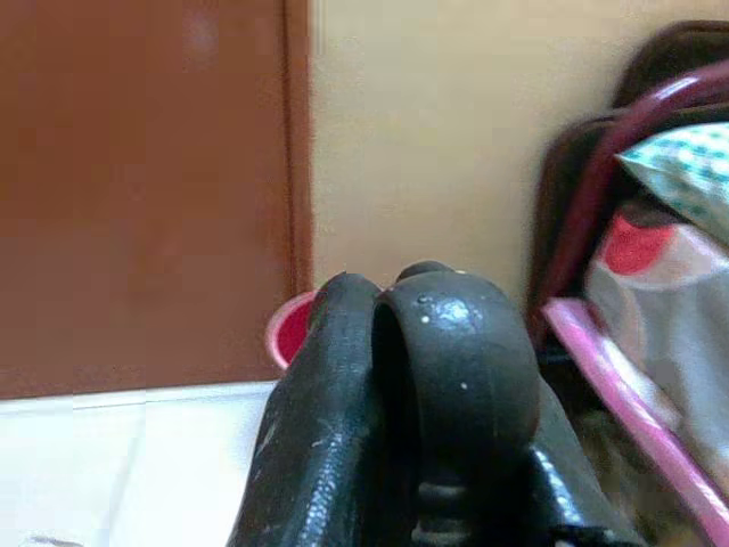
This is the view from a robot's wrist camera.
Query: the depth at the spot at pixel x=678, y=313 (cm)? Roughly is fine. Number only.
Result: 59
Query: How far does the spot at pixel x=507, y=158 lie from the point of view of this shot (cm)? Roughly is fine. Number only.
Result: 81
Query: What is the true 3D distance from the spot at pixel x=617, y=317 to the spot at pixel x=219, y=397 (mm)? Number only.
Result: 800
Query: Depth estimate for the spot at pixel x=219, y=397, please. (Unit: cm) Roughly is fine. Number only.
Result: 101
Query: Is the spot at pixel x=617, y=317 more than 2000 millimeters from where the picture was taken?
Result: No
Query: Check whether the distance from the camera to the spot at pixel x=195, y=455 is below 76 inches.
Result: Yes
